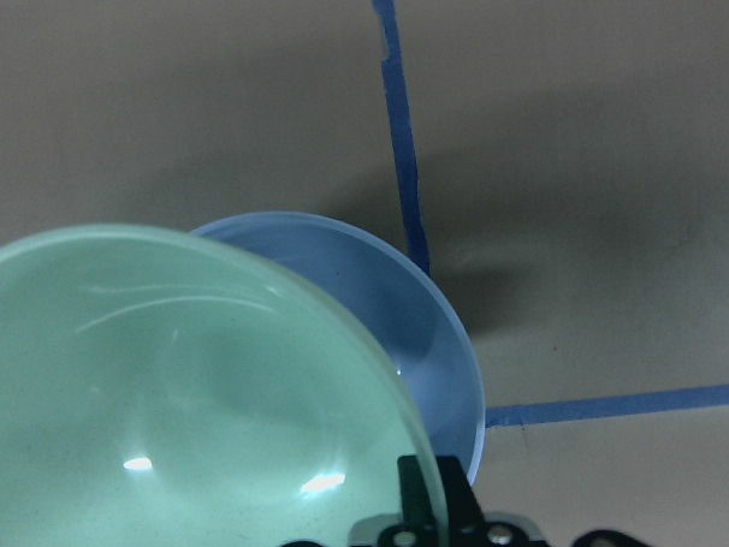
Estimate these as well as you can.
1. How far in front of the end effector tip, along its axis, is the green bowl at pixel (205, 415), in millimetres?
37 mm
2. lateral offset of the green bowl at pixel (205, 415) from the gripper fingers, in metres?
0.077 m left
